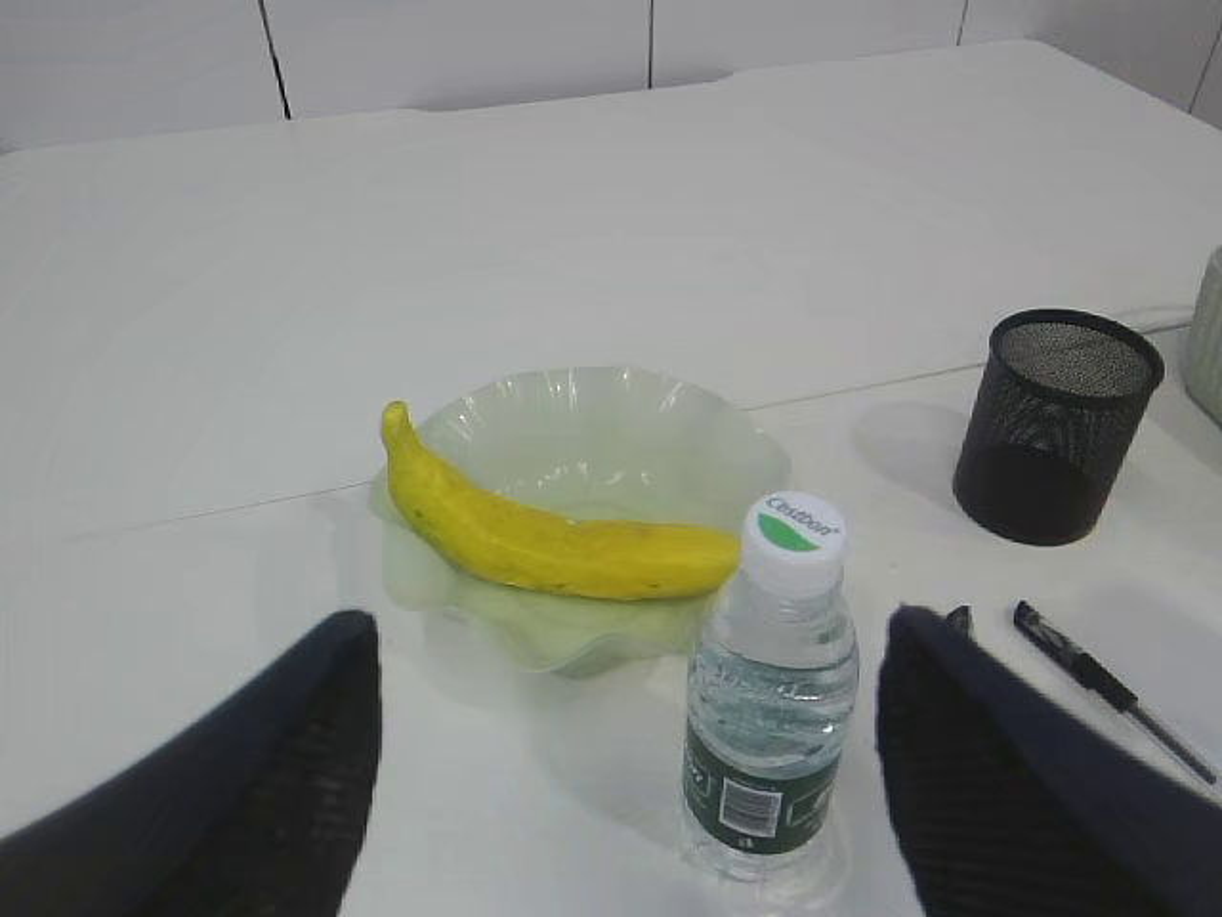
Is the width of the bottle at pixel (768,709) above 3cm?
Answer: yes
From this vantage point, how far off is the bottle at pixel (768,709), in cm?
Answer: about 31.2cm
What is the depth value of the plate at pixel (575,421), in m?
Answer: about 0.558m
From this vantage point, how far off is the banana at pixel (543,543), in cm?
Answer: about 48.0cm
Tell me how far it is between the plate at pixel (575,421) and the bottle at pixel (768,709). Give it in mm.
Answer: about 275mm
